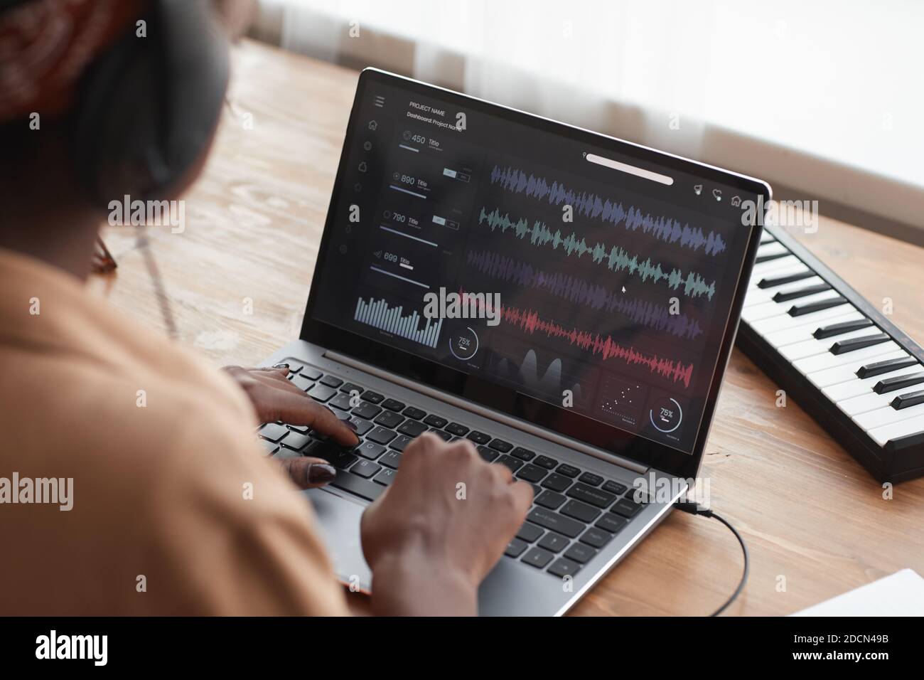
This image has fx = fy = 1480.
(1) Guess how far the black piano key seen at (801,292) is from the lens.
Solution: 121.9 cm
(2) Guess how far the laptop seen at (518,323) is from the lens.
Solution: 107.8 cm
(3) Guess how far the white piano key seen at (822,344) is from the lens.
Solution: 116.1 cm
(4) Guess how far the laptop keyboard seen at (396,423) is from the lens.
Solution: 107.5 cm
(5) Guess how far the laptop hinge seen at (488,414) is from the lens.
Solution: 108.5 cm
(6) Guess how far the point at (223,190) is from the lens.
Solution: 137.8 cm
